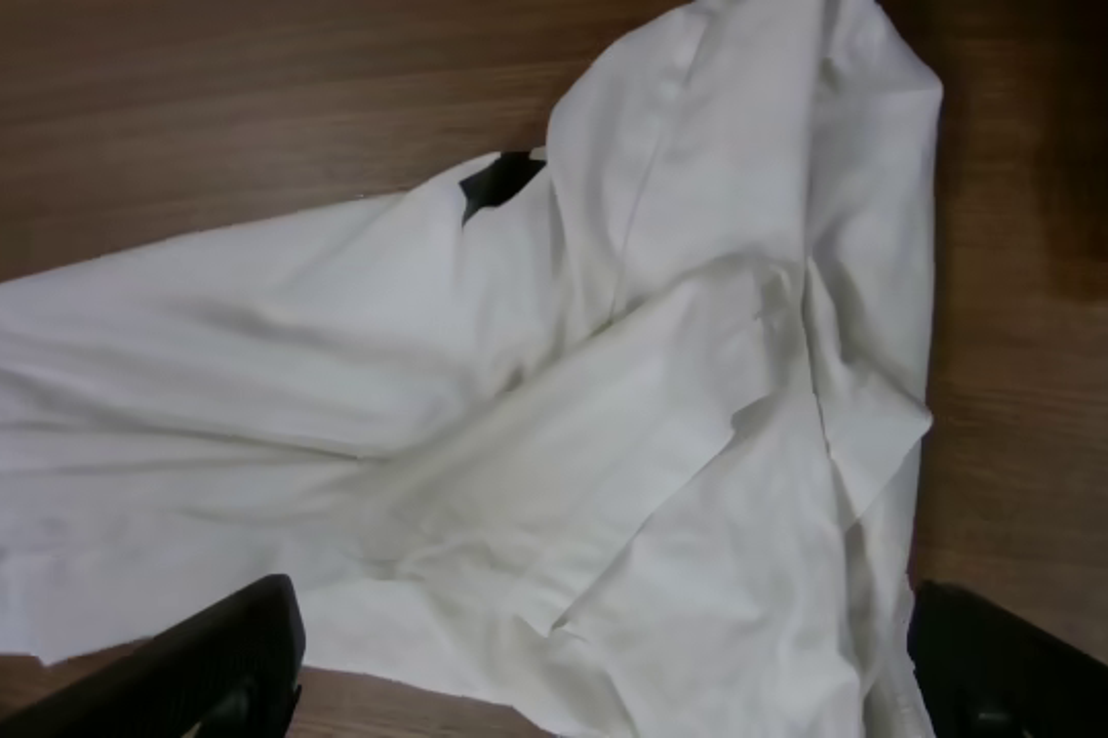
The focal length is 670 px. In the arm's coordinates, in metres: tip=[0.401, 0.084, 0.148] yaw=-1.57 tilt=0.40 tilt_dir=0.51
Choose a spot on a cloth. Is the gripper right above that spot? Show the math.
Cloth: at (649, 411)
Going straight down, the gripper lands at: (699, 437)
Offset right in the image ≈ -0.018 m
Offset up in the image ≈ 0.008 m
Image right, in the arm's axes = (cos(yaw), sin(yaw)) = (cos(-1.57), sin(-1.57)) = (0.001, -1.000)
Image up, in the arm's axes = (-sin(yaw), cos(yaw)) = (1.000, 0.001)
Move = offset right × image right + offset up × image up = -0.018 × (0.001, -1.000) + 0.008 × (1.000, 0.001) = (0.008, 0.018) m
Goal = tip + move = (0.401, 0.084) + (0.008, 0.018) = (0.409, 0.102) m
Distance to move = √(0.008² + 0.018²) = 0.01970 m
Lined up (within 0.02 m)? 0.01970 < 0.02, so yes
